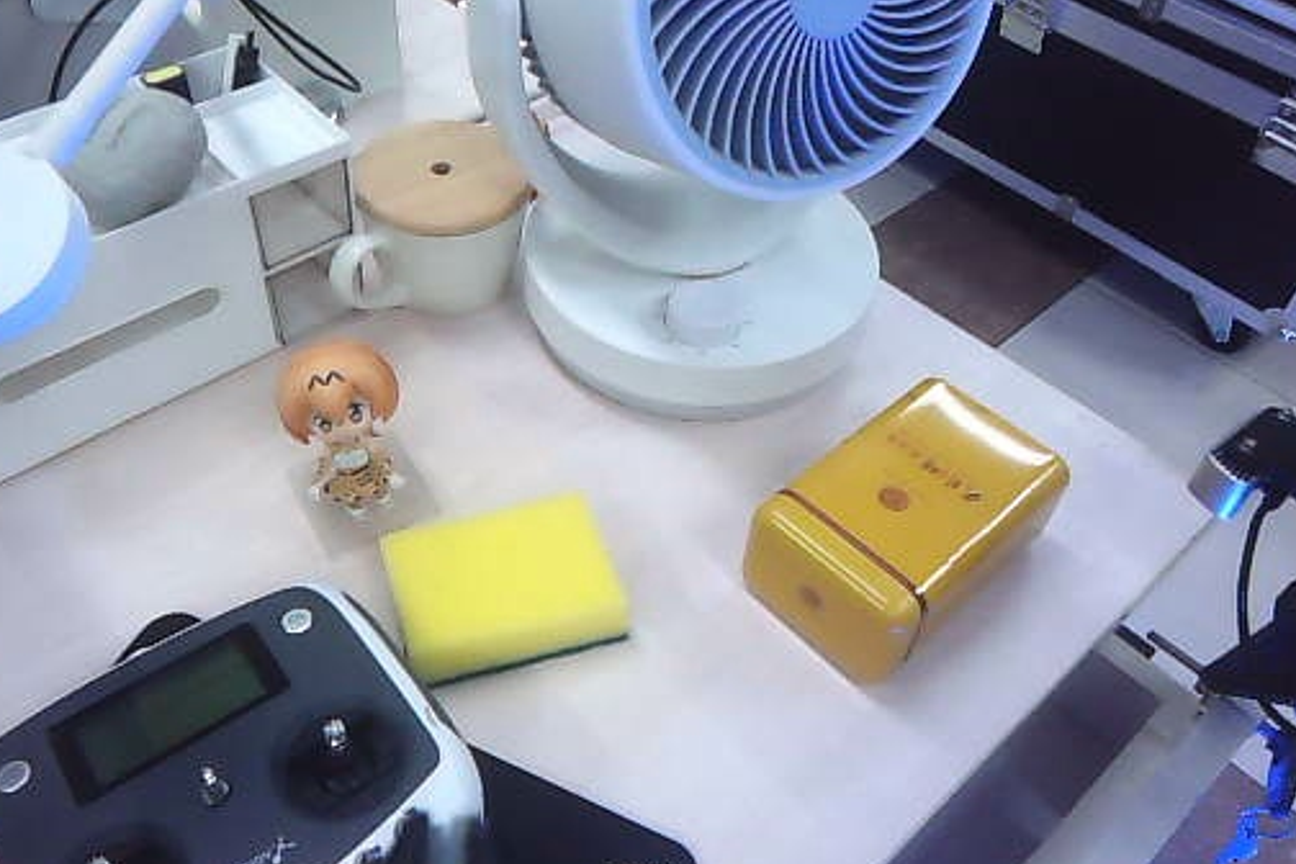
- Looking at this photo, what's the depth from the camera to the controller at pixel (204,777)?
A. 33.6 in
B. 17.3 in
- B
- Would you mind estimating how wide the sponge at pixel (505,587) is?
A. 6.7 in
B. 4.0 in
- B
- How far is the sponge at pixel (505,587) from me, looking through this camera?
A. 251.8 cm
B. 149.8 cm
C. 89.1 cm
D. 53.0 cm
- D
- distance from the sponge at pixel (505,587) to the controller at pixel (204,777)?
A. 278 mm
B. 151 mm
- B
